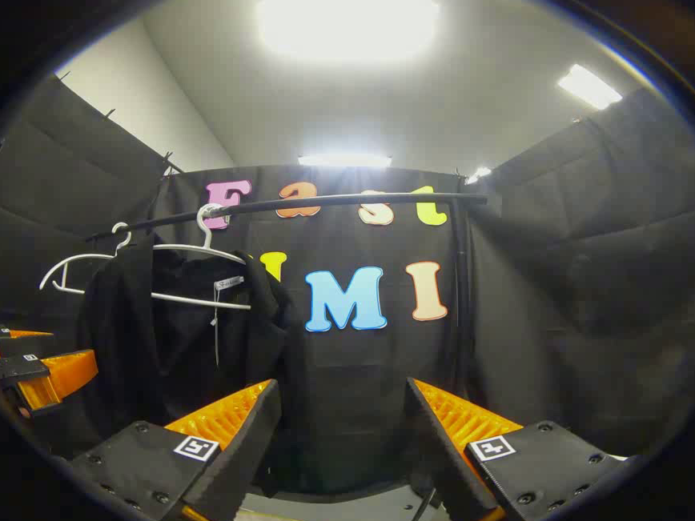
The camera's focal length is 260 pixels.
Question: Estimate, in the real 3D scene, the distance from the spot at (433, 164) to the spot at (254, 224).
Answer: approx 97.1 inches

Question: Give me the depth of the spot at (141, 165).
Answer: It's about 40.6 inches away.

Question: How far from the camera would you say the garment @ (174, 340) is? Answer missing if you can't see it.
Answer: About 13.4 inches.

